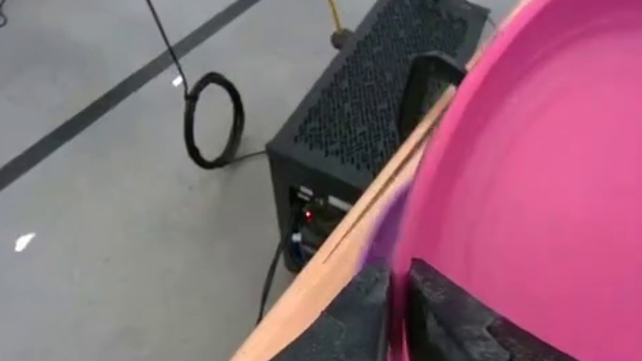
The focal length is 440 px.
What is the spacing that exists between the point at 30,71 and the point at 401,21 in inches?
53.77

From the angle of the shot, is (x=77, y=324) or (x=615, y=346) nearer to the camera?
(x=615, y=346)

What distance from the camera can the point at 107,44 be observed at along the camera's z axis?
1694 millimetres

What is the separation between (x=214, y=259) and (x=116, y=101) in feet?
2.34

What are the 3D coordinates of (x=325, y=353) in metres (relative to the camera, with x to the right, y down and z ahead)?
(0.001, 0.025, 0.061)

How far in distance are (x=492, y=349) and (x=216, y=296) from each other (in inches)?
48.28

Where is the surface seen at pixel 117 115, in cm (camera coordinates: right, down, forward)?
(-68.4, -21.9, 156.1)

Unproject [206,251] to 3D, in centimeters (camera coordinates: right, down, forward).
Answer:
(-32.5, 20.5, 128.3)

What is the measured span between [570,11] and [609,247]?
0.274 feet

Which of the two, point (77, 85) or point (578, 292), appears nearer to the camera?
point (578, 292)

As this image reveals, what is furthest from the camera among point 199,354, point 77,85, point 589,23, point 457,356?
point 77,85

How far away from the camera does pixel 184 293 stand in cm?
121.5

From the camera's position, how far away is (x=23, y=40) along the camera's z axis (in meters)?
1.71

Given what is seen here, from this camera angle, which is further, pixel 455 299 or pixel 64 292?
pixel 64 292

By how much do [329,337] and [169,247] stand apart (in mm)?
1313

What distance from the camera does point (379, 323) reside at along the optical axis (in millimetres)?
73

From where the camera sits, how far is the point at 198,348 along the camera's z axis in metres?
1.14

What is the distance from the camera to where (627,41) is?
0.15 meters

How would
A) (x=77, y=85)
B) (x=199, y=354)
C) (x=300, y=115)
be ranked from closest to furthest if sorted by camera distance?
(x=300, y=115), (x=199, y=354), (x=77, y=85)

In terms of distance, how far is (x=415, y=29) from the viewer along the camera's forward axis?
902mm

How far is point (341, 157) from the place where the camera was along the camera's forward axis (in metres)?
0.76

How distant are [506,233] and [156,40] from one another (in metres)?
1.79

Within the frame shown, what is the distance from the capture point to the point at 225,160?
1415mm
